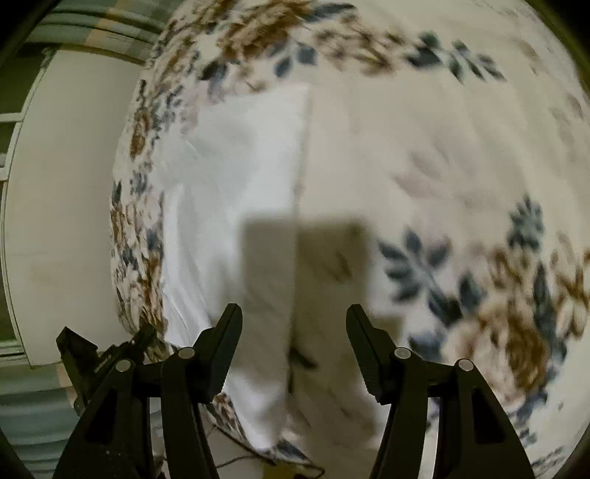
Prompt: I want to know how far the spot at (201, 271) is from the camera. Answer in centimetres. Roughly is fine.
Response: 28 cm

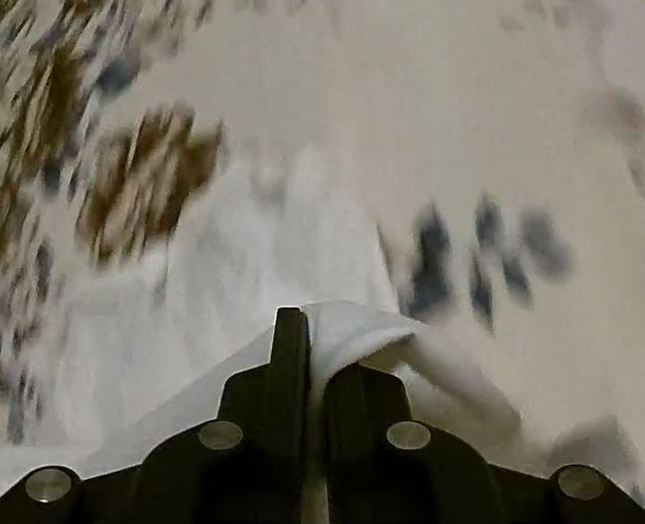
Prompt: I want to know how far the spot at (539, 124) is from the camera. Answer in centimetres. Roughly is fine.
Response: 28 cm

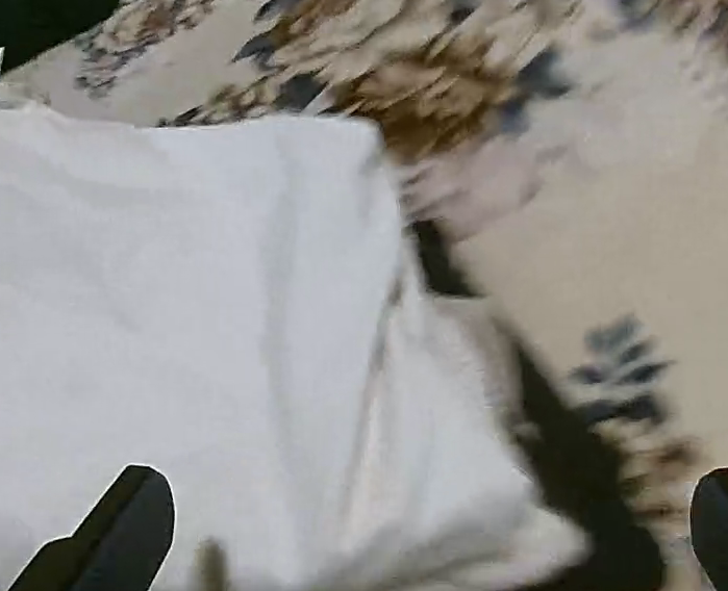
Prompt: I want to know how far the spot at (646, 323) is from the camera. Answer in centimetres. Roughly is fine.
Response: 28 cm

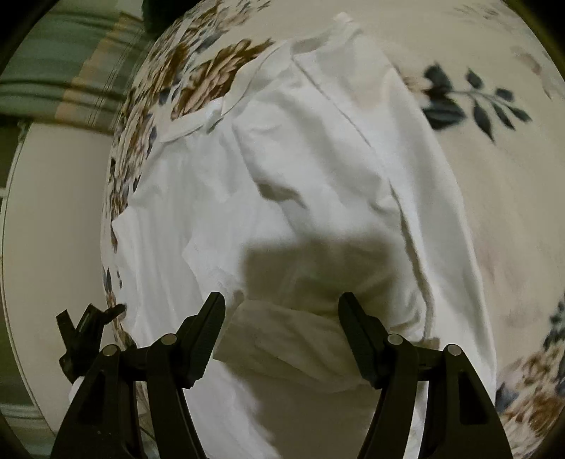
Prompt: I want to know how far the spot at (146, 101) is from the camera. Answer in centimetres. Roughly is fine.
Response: 42 cm

